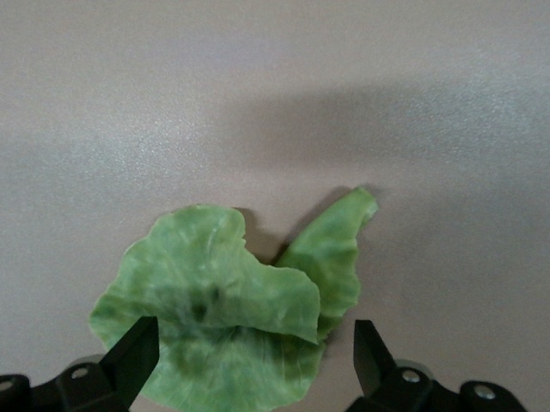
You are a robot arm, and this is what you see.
1. Let me know the depth of point (101,44). (Unit: metres) Return JSON.
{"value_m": 0.138}
2. I'd like the distance from the camera to the lettuce located at (223,318). (Unit: metres) Return JSON.
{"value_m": 0.150}
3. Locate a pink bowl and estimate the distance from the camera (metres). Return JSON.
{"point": null, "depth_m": null}
